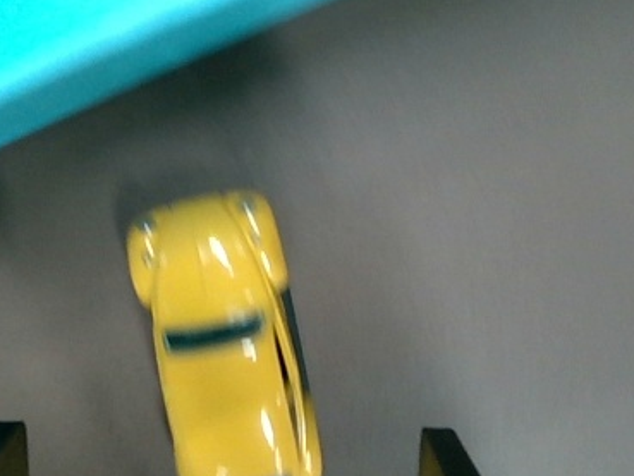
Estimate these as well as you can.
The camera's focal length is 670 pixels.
What is the depth value of the spot at (18, 207)?
Answer: About 0.213 m.
How much is the distance from the spot at (33, 466) to the spot at (342, 79)?
Answer: About 0.170 m.
Need depth of the spot at (30, 215) from the camera.
Answer: About 0.214 m.
how far away is the spot at (279, 129) from the camera in this shot
Answer: About 0.215 m.
Q: distance between the spot at (18, 207) and the spot at (279, 129)?
Answer: About 0.090 m.
Calculate the distance from the spot at (397, 213) to the spot at (481, 311).
Answer: About 0.044 m.
From where this photo was taken, how far away is the spot at (397, 213)?
Answer: About 0.223 m.
Please tell me the depth of the spot at (481, 311) as seen from the camera.
Answer: About 0.230 m.
